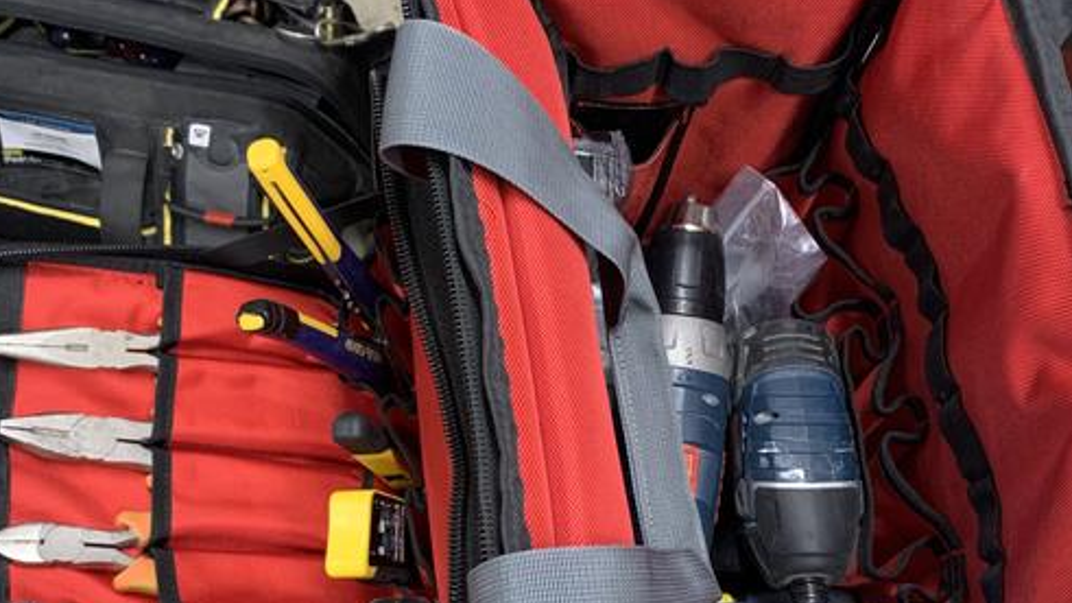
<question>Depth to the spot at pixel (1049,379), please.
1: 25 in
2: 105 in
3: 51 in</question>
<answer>1</answer>
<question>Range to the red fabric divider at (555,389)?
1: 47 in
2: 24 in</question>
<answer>2</answer>
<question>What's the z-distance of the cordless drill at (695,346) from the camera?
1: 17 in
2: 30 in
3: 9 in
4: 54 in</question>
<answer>2</answer>
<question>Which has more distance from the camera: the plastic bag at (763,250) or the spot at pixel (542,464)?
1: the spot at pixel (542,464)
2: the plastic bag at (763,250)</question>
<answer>2</answer>
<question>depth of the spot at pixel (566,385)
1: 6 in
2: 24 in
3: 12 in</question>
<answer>2</answer>
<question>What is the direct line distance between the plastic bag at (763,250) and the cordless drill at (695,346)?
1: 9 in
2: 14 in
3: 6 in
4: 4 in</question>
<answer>4</answer>
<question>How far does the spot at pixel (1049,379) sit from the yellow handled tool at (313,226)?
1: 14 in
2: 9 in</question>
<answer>1</answer>
